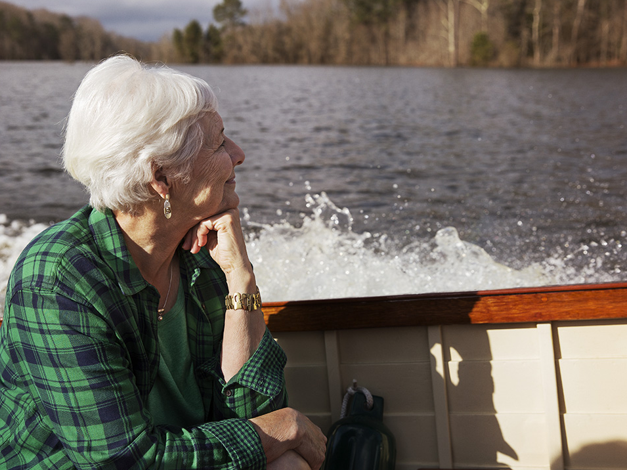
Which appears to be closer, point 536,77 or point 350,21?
point 536,77

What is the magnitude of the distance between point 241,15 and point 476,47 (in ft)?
47.6

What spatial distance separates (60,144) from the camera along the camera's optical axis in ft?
31.3

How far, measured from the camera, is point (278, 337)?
1435 mm

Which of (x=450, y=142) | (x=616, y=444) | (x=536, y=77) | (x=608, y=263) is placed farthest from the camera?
(x=536, y=77)

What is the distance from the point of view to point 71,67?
26.8 m

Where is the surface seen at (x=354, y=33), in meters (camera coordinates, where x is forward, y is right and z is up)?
(31.65, 2.12, 10.52)

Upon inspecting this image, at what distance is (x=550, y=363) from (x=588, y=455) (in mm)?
241

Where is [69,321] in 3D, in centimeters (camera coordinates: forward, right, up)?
(82, -33, -12)

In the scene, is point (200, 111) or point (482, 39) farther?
point (482, 39)

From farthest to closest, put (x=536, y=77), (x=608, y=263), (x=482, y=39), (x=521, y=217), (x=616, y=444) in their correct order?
(x=482, y=39)
(x=536, y=77)
(x=521, y=217)
(x=608, y=263)
(x=616, y=444)

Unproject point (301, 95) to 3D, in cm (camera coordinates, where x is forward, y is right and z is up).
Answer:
(1522, -30, 350)

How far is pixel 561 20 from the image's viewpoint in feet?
83.3

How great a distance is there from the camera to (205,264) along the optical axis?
1.12m

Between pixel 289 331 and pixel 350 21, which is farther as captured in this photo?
pixel 350 21

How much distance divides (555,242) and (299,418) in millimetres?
4328

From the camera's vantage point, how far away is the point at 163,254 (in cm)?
103

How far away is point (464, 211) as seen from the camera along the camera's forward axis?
6.01m

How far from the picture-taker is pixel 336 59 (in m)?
31.9

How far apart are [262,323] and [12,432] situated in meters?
0.43

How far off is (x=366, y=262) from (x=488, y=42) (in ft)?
81.5

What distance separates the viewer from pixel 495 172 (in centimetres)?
759

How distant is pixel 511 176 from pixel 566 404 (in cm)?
635
